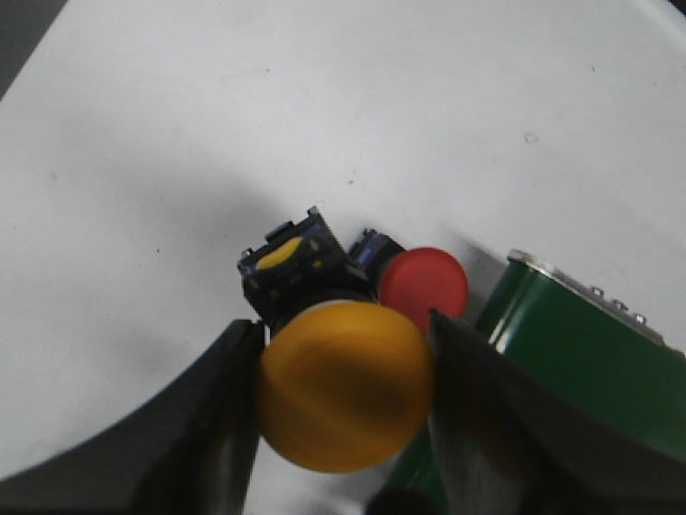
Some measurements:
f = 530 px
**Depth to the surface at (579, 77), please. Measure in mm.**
306 millimetres

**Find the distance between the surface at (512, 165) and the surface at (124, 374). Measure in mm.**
234 millimetres

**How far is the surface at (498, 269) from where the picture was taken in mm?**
304 millimetres

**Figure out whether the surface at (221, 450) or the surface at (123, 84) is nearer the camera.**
the surface at (221, 450)

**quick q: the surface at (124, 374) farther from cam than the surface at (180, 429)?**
yes

